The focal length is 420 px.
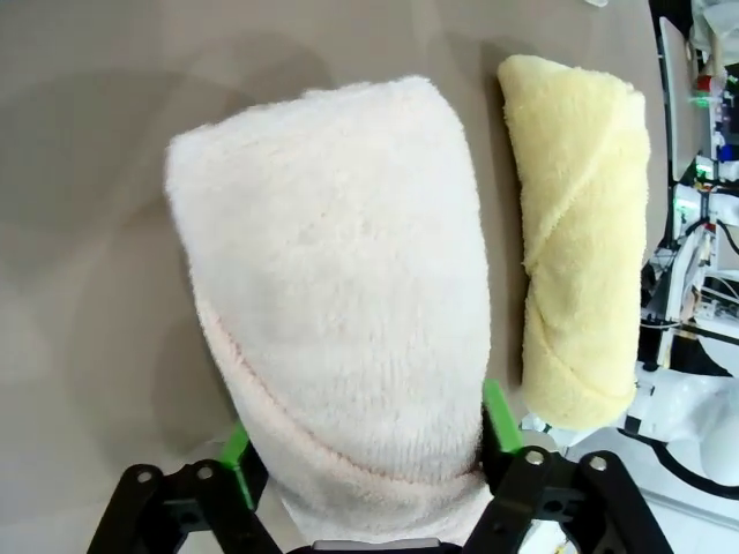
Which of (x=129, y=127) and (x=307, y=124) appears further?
(x=129, y=127)

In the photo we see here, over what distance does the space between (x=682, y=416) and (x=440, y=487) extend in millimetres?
576

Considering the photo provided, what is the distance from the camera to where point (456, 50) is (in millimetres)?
180

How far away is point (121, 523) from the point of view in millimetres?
71

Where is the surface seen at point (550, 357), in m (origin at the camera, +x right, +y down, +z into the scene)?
(0.107, 0.043, 0.228)

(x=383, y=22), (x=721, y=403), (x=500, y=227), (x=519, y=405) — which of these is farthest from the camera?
(x=721, y=403)

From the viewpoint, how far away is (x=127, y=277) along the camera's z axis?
10.9 centimetres

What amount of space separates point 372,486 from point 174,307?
0.079 meters

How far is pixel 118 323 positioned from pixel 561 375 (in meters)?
0.225

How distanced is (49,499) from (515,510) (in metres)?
0.141

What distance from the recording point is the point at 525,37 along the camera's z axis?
0.713ft

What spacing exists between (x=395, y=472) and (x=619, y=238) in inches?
6.20

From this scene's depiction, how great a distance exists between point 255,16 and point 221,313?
0.098 meters

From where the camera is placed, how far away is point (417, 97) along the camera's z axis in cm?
8.6

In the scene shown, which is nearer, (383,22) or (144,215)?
(144,215)

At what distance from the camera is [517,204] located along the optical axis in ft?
0.773

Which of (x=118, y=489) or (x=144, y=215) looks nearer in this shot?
(x=118, y=489)

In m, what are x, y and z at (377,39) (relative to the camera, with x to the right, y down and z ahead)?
(0.004, -0.098, 0.149)

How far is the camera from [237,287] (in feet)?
0.289

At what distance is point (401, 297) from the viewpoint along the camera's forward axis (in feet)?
0.287

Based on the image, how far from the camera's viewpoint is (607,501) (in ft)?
0.249

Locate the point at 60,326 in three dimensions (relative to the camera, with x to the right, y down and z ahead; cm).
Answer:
(-8.8, 1.2, 9.8)

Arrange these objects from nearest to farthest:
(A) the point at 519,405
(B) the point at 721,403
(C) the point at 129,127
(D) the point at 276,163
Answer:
(D) the point at 276,163 < (C) the point at 129,127 < (A) the point at 519,405 < (B) the point at 721,403
